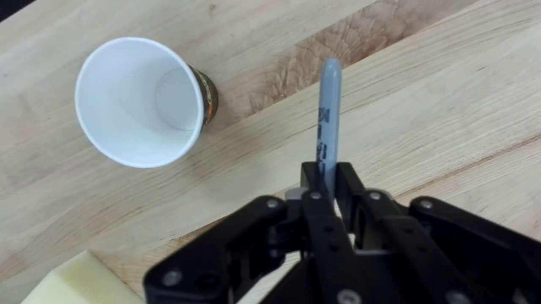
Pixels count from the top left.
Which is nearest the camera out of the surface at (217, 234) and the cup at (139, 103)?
The surface at (217, 234) is closest.
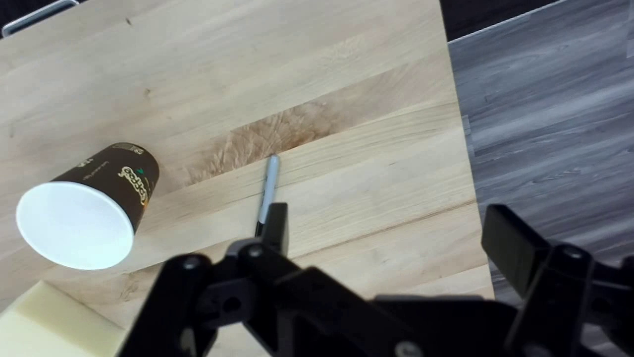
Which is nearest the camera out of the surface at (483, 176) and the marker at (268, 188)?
The marker at (268, 188) is closest.
